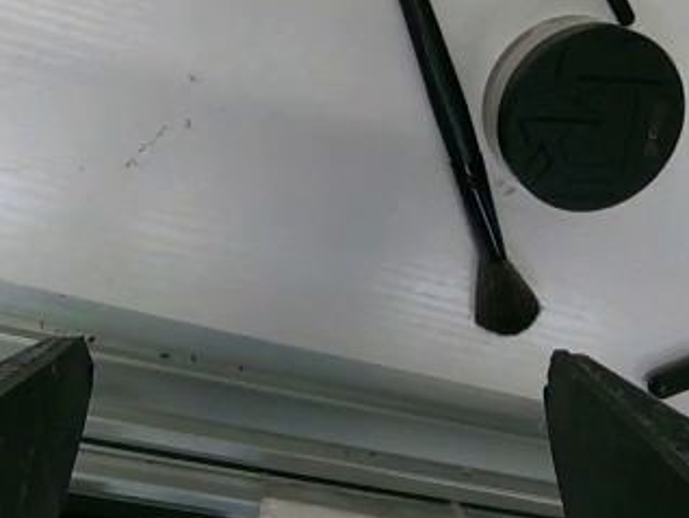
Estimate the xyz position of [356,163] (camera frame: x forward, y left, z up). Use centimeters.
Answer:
(30.0, -0.4, 3.3)

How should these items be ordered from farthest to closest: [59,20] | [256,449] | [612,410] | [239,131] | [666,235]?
1. [256,449]
2. [666,235]
3. [239,131]
4. [59,20]
5. [612,410]

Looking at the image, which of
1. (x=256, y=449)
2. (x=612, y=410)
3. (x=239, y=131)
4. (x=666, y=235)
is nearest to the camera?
(x=612, y=410)

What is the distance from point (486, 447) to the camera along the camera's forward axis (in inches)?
14.77

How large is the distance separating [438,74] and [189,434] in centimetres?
18.0

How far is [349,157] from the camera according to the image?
0.980ft

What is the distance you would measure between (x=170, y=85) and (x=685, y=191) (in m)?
0.19

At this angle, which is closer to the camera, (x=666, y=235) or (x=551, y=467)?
(x=666, y=235)

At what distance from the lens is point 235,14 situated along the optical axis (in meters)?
0.28

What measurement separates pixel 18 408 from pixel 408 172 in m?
0.20

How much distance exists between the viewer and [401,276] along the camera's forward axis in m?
0.32

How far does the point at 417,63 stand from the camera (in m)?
0.29

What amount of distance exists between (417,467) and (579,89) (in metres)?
0.19

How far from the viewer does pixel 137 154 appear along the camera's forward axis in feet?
0.95

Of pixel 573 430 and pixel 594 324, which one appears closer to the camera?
pixel 573 430

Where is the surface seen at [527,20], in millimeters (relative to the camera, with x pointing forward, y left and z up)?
(288, -62, 81)

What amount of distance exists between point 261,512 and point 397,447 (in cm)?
6.5

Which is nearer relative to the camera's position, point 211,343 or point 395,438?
point 211,343

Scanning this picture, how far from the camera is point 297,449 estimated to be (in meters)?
0.37

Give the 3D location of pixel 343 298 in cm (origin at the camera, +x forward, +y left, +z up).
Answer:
(32.0, 0.0, -1.5)

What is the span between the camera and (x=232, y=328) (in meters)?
0.32

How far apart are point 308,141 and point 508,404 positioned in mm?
144

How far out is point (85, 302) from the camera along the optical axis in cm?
31.0
